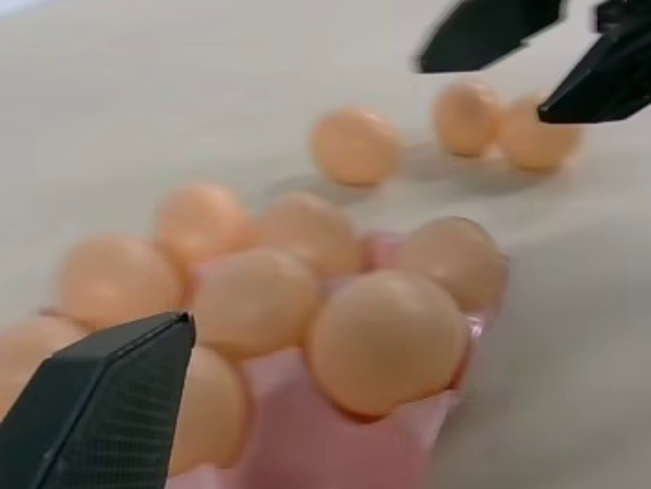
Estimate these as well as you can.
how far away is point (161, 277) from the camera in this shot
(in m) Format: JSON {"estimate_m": 0.25}
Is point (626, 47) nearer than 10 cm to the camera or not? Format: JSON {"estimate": false}
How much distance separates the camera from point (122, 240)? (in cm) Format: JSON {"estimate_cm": 26}
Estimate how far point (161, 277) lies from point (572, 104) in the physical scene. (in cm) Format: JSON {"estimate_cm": 16}
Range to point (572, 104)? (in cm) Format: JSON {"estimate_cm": 26}
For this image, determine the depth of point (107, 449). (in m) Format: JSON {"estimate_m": 0.07}
